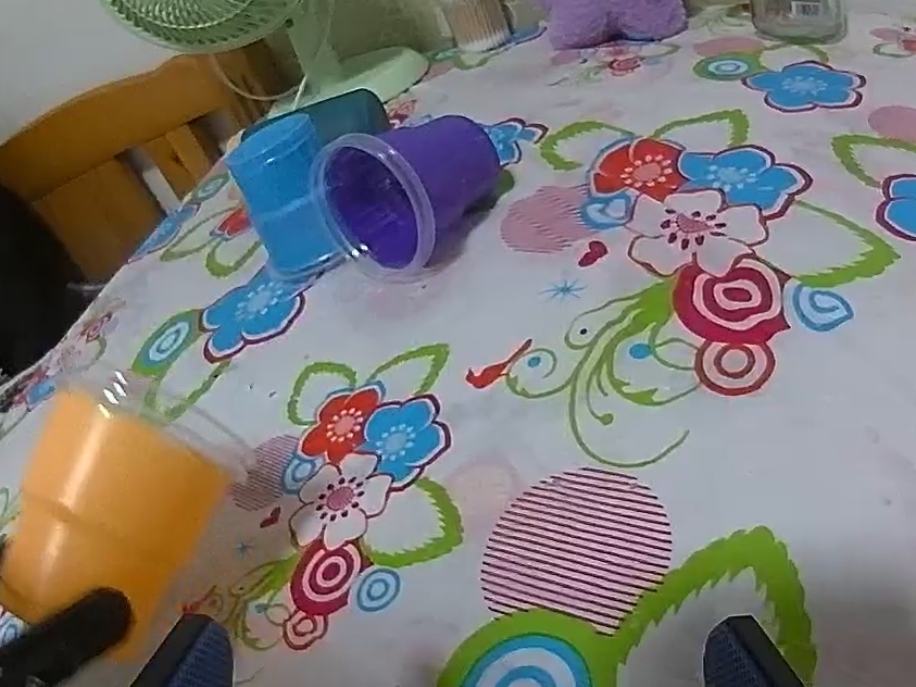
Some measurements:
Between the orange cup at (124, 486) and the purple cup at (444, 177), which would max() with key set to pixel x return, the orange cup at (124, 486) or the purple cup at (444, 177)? The purple cup.
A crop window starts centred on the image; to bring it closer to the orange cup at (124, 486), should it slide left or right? Left.
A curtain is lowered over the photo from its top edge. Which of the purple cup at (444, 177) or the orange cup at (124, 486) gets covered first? The purple cup.
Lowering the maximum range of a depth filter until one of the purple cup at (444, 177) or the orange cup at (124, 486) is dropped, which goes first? The purple cup.
